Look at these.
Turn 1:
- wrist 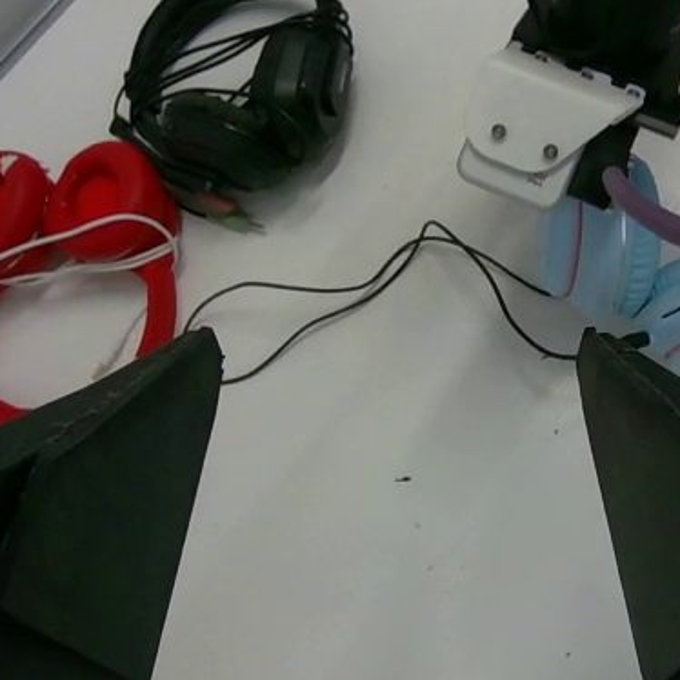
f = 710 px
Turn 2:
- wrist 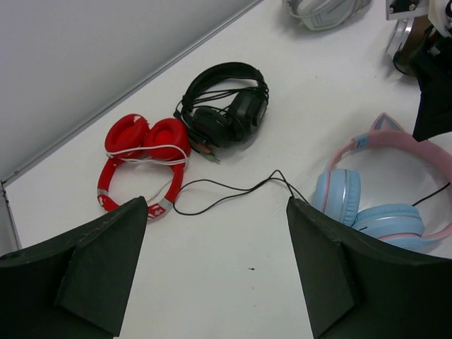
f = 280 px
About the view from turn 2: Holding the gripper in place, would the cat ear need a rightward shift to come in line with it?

nope

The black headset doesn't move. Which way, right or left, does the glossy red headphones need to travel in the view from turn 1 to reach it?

right

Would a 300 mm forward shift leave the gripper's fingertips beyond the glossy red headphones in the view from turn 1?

yep

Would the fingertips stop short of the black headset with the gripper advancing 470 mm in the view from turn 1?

nope

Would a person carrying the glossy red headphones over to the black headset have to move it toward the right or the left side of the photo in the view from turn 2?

right

